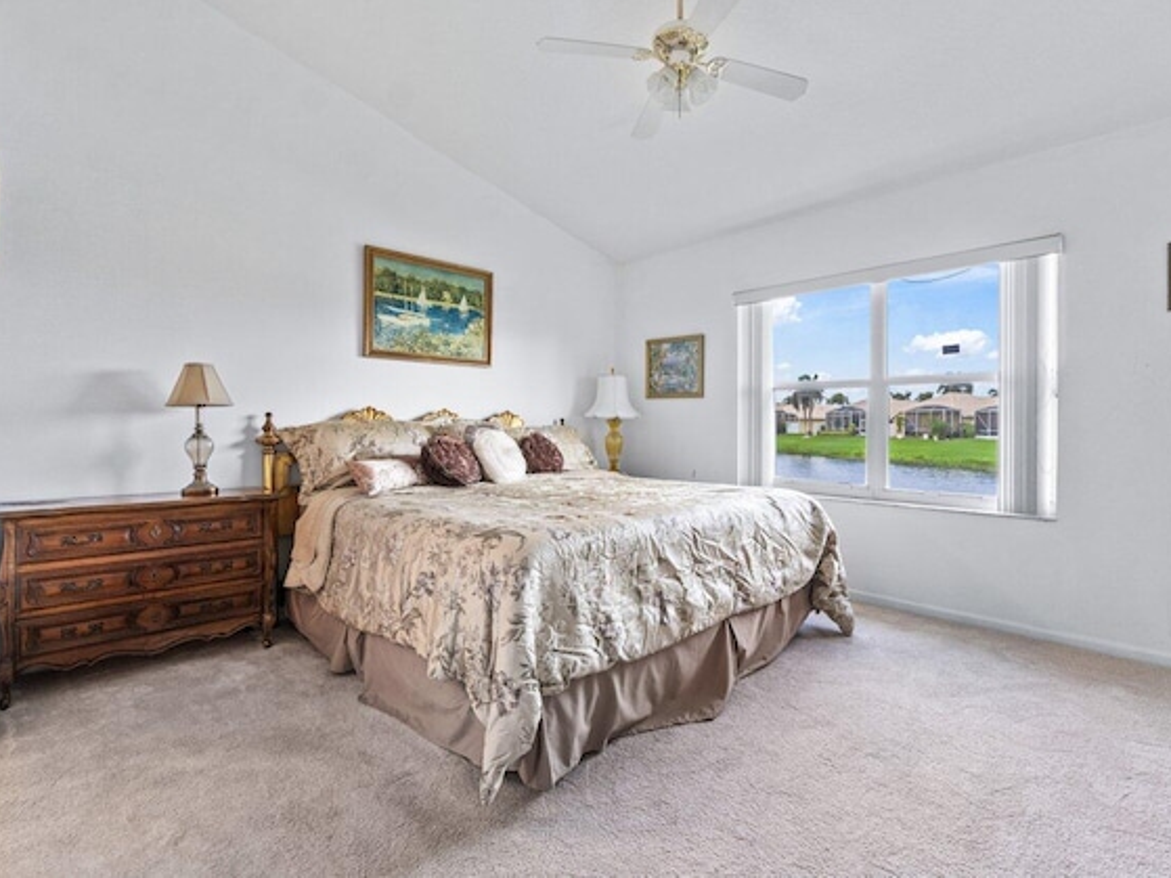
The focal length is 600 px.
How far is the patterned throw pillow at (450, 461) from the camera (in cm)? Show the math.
Edge pixels: (419, 461), (478, 461)
Real size ≈ 31.6 cm
Apparent size = 478 − 419 = 59 px
Distance = focal length × real size ÷ apparent size = 600 × 31.6 ÷ 59 = 321.4 cm
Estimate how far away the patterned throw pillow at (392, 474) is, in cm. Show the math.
Edge pixels: (351, 478), (423, 472)
Real size ≈ 36.3 cm
Apparent size = √((423 − 351)² + (478 − 472)²) = 72 px
Distance = focal length × real size ÷ apparent size = 600 × 36.3 ÷ 72 = 302.5 cm
